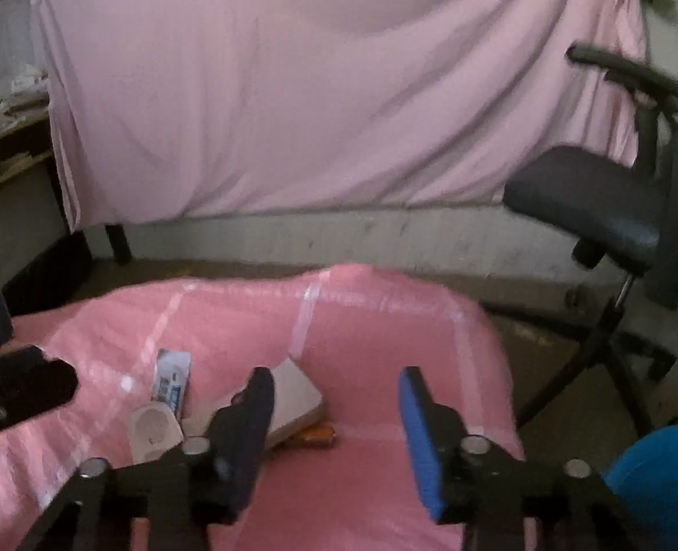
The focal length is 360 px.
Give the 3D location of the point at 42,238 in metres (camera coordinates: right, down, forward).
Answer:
(-1.219, -0.169, 1.074)

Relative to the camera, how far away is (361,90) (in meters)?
0.812

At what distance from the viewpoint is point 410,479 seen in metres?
0.130

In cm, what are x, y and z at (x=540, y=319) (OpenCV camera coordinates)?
(48.0, 9.9, 73.9)

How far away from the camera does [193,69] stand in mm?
812

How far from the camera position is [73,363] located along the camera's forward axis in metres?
0.193

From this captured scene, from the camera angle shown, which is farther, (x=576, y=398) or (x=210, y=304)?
(x=576, y=398)

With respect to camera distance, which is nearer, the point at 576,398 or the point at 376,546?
the point at 376,546

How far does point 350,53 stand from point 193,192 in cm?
62.7

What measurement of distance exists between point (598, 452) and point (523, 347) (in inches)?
13.73

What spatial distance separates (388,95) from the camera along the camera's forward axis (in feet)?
2.640

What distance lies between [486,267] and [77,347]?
109.2 cm

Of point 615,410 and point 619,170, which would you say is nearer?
point 619,170

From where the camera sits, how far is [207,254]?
1.238 meters

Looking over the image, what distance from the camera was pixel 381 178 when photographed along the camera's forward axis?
92.2 cm

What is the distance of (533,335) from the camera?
33.04 inches

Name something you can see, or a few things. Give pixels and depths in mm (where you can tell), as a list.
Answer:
- white tube (172, 379): 187 mm
- pink checked cloth (368, 528): 112 mm
- black chair (675, 200)
- pale phone case (294, 404): 160 mm
- pale round lid (153, 432): 147 mm

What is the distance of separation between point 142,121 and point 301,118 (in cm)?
50.8
